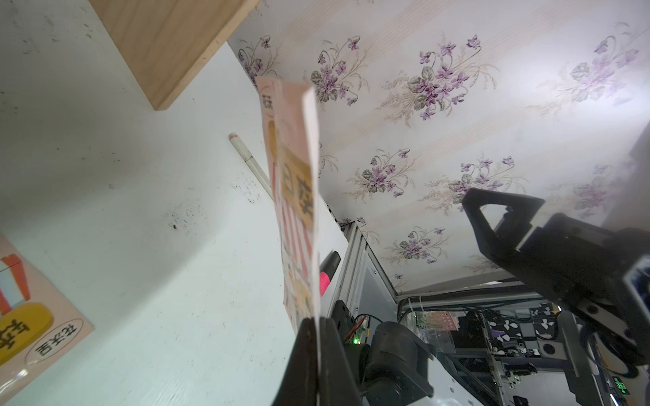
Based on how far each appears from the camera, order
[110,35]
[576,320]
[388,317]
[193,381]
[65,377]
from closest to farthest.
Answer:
[65,377] < [576,320] < [193,381] < [110,35] < [388,317]

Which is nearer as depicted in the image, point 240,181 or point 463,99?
point 240,181

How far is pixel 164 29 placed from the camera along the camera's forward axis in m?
0.221

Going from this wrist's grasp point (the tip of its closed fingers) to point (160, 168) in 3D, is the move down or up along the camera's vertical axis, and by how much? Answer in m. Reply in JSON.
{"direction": "up", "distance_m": 0.084}

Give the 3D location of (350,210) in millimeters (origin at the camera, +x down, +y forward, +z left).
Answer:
(26, 619, -79)

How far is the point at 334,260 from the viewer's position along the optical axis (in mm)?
465

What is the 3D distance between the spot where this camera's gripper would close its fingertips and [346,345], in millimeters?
330

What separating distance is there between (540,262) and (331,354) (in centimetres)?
23.2

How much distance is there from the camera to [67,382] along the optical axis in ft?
0.522

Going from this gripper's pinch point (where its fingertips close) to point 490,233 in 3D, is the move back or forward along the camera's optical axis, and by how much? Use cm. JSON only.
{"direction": "forward", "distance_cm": 10.7}

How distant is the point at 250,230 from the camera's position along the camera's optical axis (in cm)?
32.8

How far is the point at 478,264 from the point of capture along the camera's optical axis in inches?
23.76

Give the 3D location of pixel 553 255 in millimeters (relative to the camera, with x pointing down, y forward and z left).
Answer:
(45, 196, -201)

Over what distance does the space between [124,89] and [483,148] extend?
1.950 ft

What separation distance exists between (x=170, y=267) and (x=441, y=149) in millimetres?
516

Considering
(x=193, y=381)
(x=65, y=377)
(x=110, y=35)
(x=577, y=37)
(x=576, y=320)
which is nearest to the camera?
(x=65, y=377)

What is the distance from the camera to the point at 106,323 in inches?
7.21

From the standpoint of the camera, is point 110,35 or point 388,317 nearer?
point 110,35

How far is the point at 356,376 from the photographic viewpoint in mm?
316

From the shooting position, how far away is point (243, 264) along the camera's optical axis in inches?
11.91

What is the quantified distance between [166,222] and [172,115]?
0.128m

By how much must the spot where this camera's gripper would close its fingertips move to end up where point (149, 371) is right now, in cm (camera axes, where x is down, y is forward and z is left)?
(8.8, 10.1, 14.8)

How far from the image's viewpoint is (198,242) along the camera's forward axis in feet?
0.863

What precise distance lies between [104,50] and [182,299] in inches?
10.24

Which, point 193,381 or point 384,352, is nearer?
point 193,381

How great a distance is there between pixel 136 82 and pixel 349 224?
50.9 cm

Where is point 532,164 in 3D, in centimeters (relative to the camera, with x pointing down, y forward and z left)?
(-6.9, 46.3, -43.1)
